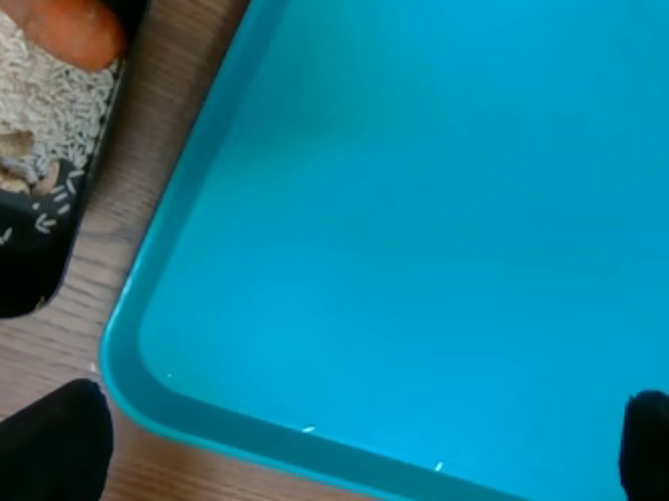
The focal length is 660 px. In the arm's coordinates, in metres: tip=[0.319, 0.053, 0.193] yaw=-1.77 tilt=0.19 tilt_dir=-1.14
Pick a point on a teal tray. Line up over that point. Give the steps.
Teal tray: at (553, 192)
Where the gripper would land: (293, 108)
Error right in the picture ≈ 0.123 m
Error up in the picture ≈ -0.044 m
Picture right, in the arm's axes = (cos(yaw), sin(yaw)) = (cos(-1.77), sin(-1.77)) = (-0.198, -0.980)
Picture up, in the arm's axes = (-sin(yaw), cos(yaw)) = (0.980, -0.198)
Move = error right × picture right + error up × picture up = 0.123 × (-0.198, -0.980) + (-0.044) × (0.980, -0.198) = (-0.067, -0.112) m
New position = tip + move = (0.319, 0.053) + (-0.067, -0.112) = (0.252, -0.059) m
Distance to move = √((-0.067)² + (-0.112)²) = 0.131 m
Lined up before the move (within 0.02 m)? 0.131 ≥ 0.02, so no
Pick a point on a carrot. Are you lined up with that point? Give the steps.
Carrot: at (59, 13)
Where the gripper would land: (293, 108)
Error right in the picture ≈ -0.081 m
Error up in the picture ≈ 0.043 m
Picture right, in the arm's axes = (cos(yaw), sin(yaw)) = (cos(-1.77), sin(-1.77)) = (-0.198, -0.980)
Picture up, in the arm's axes = (-sin(yaw), cos(yaw)) = (0.980, -0.198)
Move = error right × picture right + error up × picture up = -0.081 × (-0.198, -0.980) + 0.043 × (0.980, -0.198) = (0.058, 0.071) m
New position = tip + move = (0.319, 0.053) + (0.058, 0.071) = (0.377, 0.124) m
Distance to move = √(0.058² + 0.071²) = 0.092 m
Lined up (within 0.02 m)? 0.092 ≥ 0.02, so no
